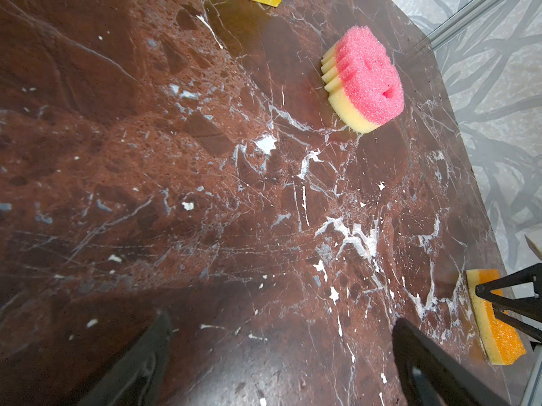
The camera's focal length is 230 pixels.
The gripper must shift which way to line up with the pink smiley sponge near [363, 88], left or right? right
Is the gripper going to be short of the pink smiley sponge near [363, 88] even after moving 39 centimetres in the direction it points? no
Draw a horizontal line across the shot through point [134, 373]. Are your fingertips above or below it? above
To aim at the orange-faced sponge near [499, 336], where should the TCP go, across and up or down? right 30.8 centimetres, then down 21.0 centimetres
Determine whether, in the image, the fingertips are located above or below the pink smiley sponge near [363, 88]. below
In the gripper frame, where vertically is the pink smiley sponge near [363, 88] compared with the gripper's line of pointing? up 8.1 centimetres
